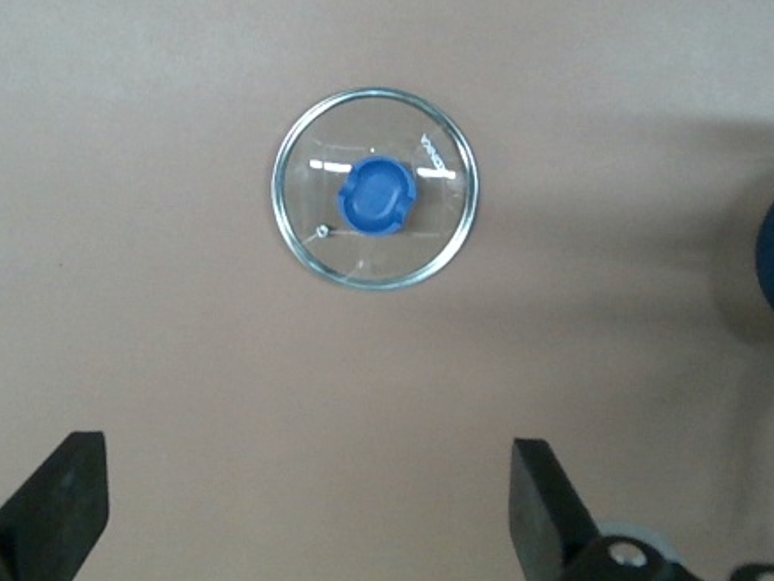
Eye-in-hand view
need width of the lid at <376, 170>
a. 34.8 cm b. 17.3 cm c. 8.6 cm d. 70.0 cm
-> b
